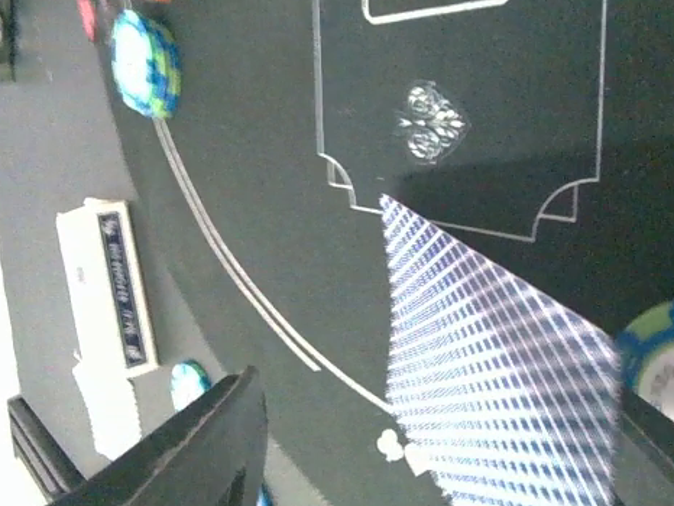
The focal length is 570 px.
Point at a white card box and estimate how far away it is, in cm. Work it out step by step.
Location: (96, 232)
Endpoints: (89, 199), (122, 372)
Size in the image = sqrt((122 - 89)^2 + (372 - 199)^2) = 176 px
True size ≈ 9.0 cm
Depth = focal length * true size / size in the image = 570 * 9.0 / 176 = 29.1 cm
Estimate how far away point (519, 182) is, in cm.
12.1
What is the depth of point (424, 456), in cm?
15.1
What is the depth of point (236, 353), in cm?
22.5
